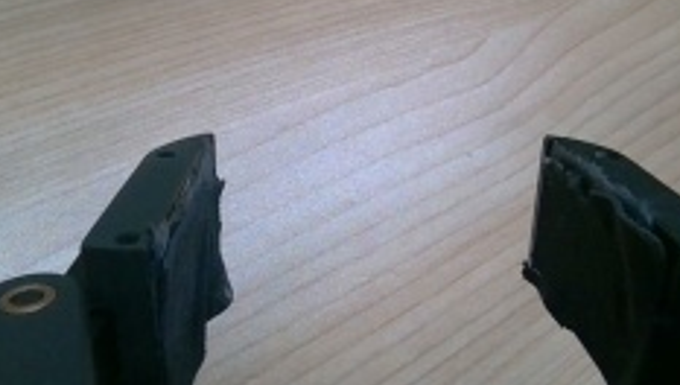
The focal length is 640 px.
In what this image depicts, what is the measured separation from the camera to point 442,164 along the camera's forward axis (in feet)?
0.568

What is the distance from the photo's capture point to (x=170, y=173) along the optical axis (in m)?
0.084

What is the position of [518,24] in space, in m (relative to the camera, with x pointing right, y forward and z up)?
(0.057, 0.203, 0.054)

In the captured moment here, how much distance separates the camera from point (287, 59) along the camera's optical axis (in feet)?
0.555

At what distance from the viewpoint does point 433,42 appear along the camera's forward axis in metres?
0.188

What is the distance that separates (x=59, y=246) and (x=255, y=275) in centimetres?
4.3

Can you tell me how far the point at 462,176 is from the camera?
174 millimetres

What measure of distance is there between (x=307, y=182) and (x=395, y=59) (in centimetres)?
4.9

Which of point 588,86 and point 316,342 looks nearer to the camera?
point 316,342

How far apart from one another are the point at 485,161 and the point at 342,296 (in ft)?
0.194

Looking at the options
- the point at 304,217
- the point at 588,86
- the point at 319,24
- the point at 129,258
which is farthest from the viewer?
the point at 588,86

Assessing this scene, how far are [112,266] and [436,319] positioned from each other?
103 millimetres

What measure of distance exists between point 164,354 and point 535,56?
0.164 metres

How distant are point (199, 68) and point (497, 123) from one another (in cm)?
8.6

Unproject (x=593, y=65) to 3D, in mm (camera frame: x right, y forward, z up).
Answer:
(82, 207, 41)

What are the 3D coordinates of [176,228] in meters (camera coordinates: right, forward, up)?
(-0.020, 0.075, -0.004)

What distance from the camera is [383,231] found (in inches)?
6.30

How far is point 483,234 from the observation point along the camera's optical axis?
0.170 meters

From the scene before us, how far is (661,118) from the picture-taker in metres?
0.209

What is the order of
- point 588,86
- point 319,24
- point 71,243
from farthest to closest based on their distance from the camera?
point 588,86
point 319,24
point 71,243

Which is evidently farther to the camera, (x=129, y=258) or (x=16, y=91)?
(x=16, y=91)

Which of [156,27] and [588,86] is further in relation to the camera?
[588,86]

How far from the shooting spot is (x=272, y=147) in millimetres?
158
